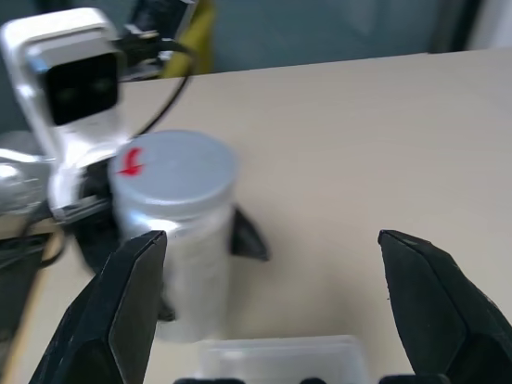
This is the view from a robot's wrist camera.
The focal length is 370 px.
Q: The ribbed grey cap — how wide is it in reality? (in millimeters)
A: Best guess: 51 mm.
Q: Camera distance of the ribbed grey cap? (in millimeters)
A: The camera is 147 mm from the ribbed grey cap.
